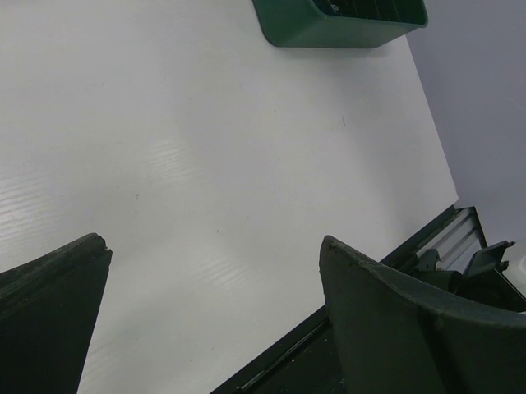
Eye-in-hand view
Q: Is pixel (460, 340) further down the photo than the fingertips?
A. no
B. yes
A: B
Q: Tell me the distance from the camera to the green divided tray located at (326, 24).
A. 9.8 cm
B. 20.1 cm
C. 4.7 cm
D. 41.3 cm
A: D
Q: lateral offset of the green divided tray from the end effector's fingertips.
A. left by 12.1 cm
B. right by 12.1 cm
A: B
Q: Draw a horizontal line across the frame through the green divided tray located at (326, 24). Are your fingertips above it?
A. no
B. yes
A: A
